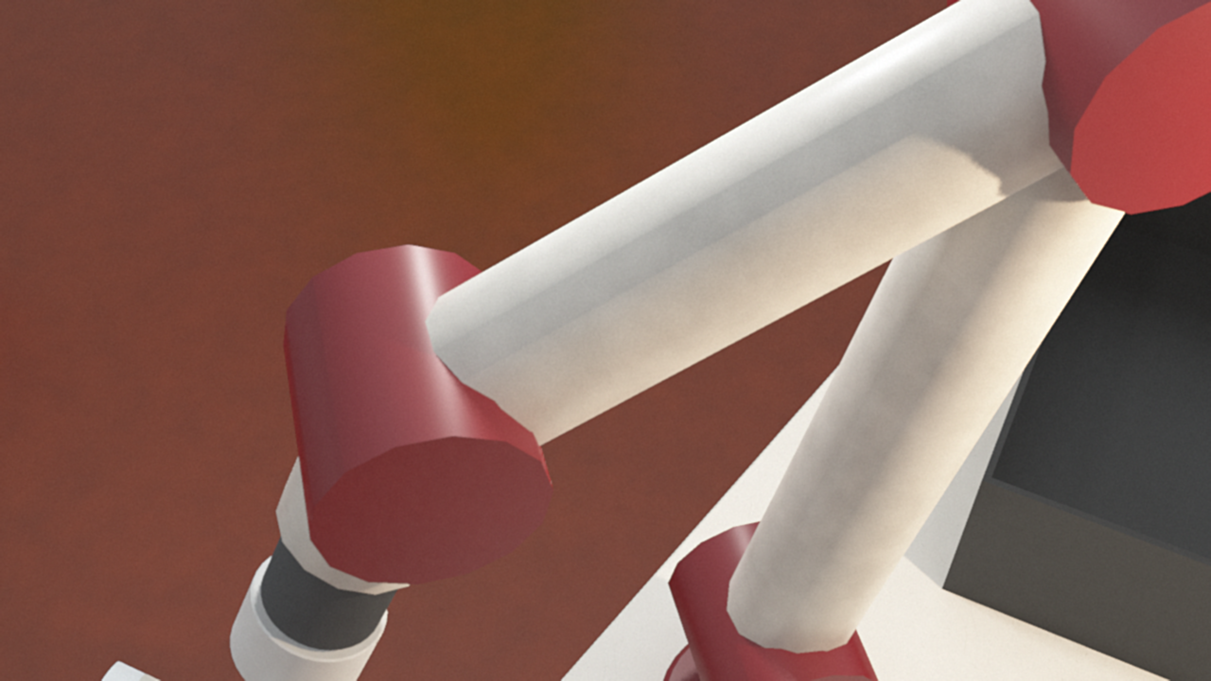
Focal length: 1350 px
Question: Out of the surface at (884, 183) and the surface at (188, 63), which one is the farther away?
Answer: That would be the surface at (188, 63).

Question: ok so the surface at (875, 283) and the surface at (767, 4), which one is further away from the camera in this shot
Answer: The surface at (767, 4) sits farther back.

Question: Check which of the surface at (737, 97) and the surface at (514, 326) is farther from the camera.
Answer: The surface at (737, 97) is farther.

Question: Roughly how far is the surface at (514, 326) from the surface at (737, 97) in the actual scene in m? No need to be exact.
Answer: About 1.9 metres apart.

